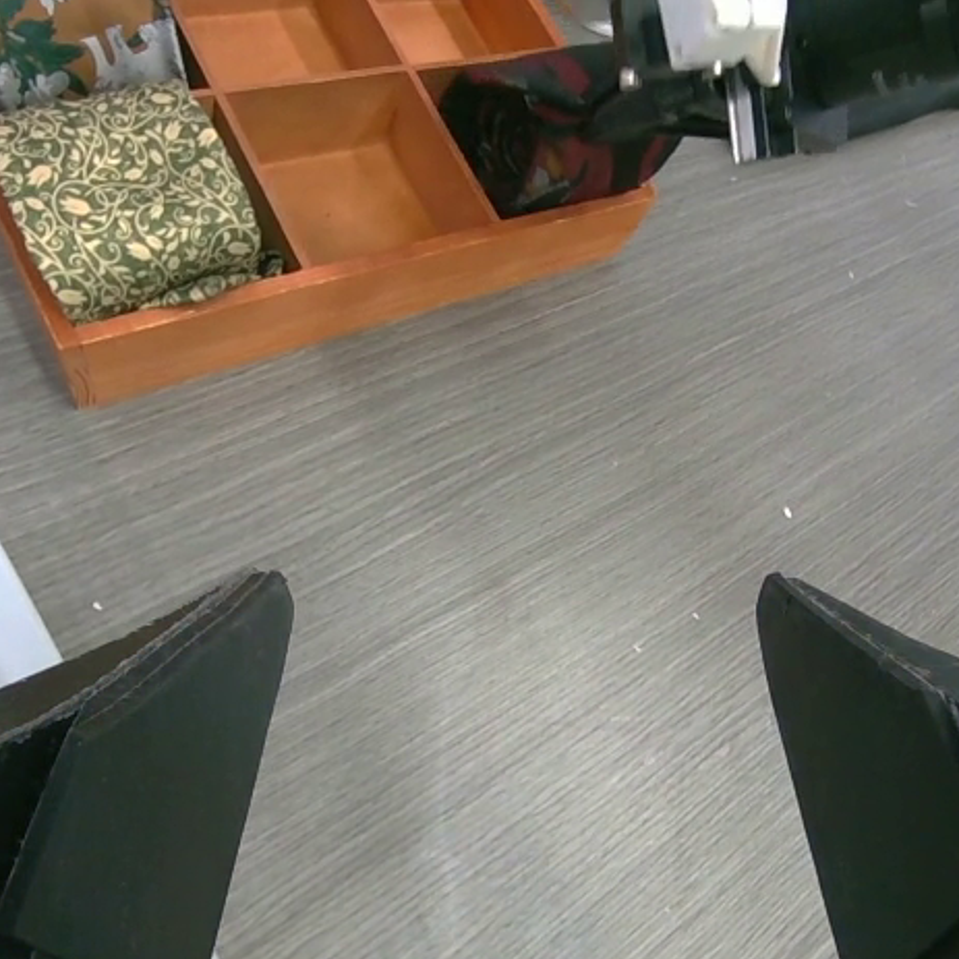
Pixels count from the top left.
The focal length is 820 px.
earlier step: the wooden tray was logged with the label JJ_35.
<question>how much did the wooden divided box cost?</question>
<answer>i can't tell what the box cost from a photo.</answer>
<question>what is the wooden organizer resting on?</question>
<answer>a grey wood-grain surface</answer>
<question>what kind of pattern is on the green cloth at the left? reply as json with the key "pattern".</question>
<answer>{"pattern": "cream floral vines"}</answer>
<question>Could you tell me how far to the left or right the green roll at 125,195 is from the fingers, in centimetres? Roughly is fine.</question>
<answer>Best guess: 12 cm to the left.</answer>
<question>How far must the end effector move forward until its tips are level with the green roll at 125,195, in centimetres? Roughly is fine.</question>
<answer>Close to 15 cm.</answer>
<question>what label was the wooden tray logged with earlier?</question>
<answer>the wooden tray was logged with the label JJ_35.</answer>
